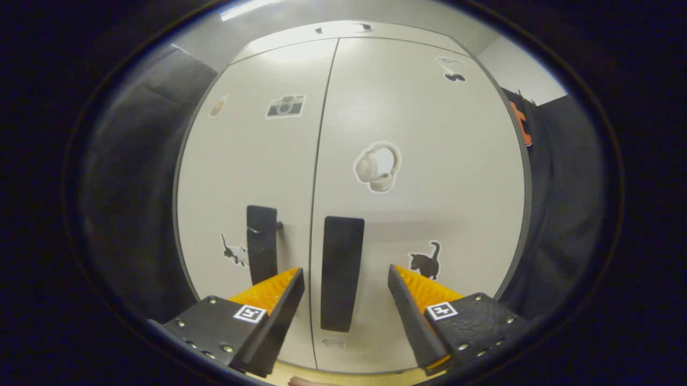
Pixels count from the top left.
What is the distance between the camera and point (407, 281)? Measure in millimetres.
approx. 113 mm

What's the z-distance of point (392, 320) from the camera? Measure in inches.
approx. 6.0 in

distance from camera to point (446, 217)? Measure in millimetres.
approx. 147 mm

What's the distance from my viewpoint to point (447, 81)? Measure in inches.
approx. 5.8 in

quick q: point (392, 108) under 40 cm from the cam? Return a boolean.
true

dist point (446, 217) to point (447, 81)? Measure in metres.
approx. 0.201 m

